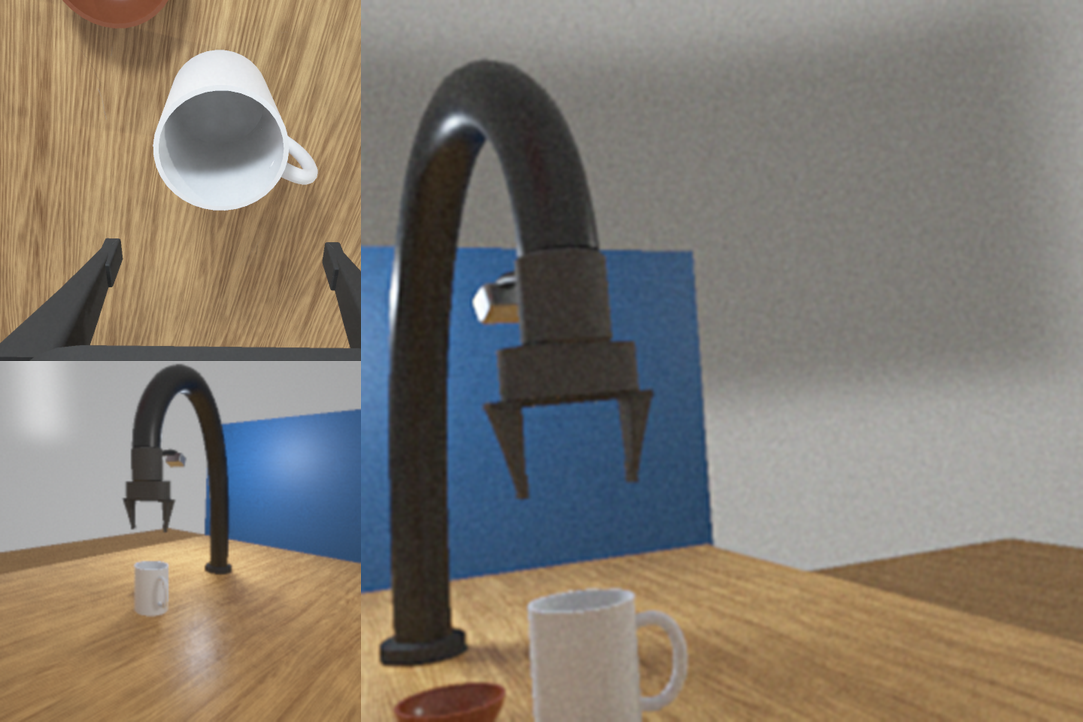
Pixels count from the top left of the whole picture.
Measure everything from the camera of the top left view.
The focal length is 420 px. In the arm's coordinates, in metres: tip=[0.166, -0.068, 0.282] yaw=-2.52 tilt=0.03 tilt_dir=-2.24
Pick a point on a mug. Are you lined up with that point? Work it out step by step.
Mug: at (225, 135)
Where the gripper would land: (219, 112)
Offset right in the image ~ 0.005 m
Offset up in the image ~ -0.019 m
Image right, in the arm's axes = (cos(yaw), sin(yaw)) = (cos(-2.52), sin(-2.52)) = (-0.813, -0.582)
Image up, in the arm's axes = (-sin(yaw), cos(yaw)) = (0.582, -0.813)
Move = offset right * image right + offset up * image up = 0.005 * (-0.813, -0.582) + (-0.019) * (0.582, -0.813) = (-0.015, 0.013) m
Goal = tip + move = (0.166, -0.068) + (-0.015, 0.013) = (0.151, -0.055) m
Distance to move = sqrt((-0.015)**2 + 0.013**2) = 0.01985 m
Lined up (within 0.02 m)? 0.01985 < 0.02, so yes
